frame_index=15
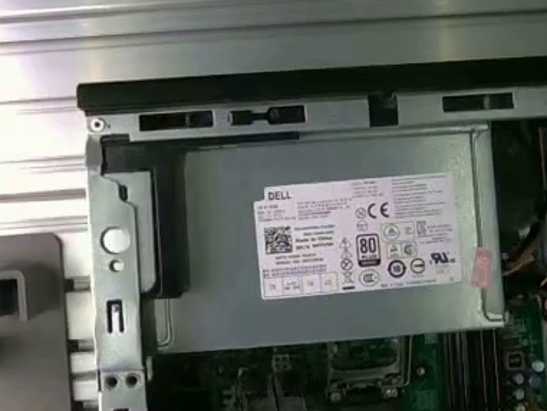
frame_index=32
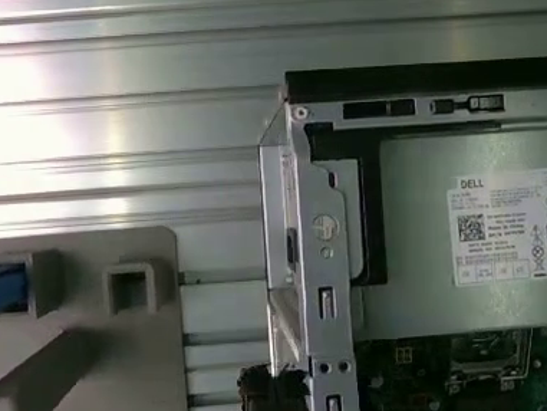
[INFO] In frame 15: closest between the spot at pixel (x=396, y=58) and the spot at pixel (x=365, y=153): spot at pixel (x=365, y=153)
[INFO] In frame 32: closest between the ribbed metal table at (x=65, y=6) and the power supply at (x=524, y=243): power supply
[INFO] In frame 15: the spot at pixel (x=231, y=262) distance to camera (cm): 21
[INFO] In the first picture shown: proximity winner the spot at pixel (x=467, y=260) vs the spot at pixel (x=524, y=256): spot at pixel (x=467, y=260)
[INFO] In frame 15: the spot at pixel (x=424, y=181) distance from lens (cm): 22
